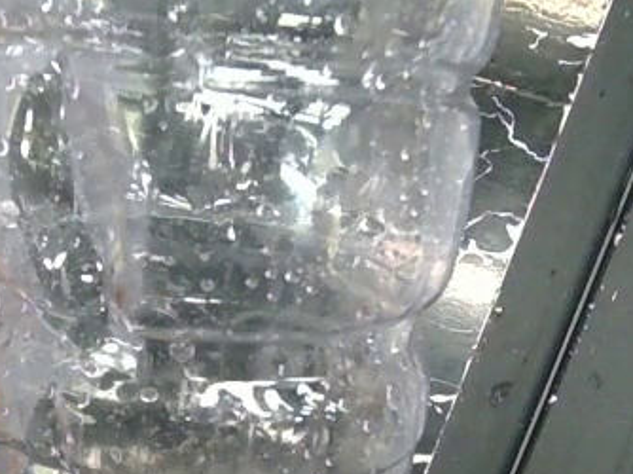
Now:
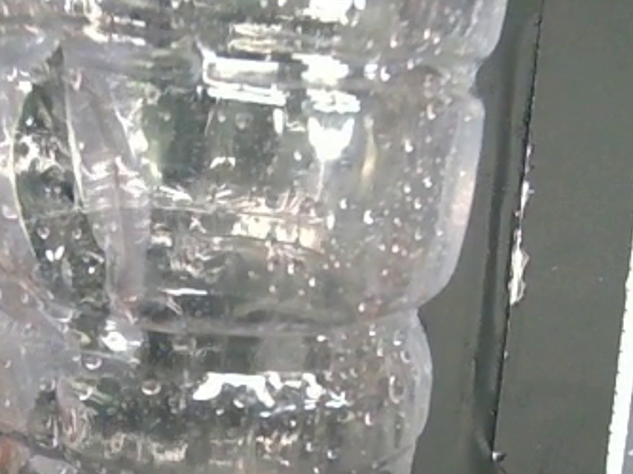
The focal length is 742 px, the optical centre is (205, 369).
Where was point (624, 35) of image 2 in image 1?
out of view
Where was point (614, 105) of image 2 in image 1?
out of view
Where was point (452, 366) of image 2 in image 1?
[618, 431]
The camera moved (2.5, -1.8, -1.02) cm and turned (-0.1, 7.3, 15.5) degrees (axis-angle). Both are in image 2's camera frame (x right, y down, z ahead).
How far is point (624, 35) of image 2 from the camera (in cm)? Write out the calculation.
Match in image 1: out of view, so can't triangulate
Depth ≈ 37.8 cm
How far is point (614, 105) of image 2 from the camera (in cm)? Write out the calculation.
Match in image 1: out of view, so can't triangulate
Depth ≈ 38.0 cm
